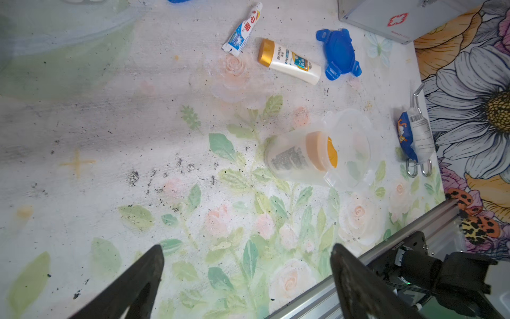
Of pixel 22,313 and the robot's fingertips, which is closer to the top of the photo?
the robot's fingertips
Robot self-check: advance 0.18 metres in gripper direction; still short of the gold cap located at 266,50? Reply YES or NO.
YES
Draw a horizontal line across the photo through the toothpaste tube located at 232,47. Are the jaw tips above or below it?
below
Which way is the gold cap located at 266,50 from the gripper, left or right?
right
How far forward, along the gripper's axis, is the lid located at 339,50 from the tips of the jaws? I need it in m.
0.370 metres
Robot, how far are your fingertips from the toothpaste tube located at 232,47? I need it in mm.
286 millimetres
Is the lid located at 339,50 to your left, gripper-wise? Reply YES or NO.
NO
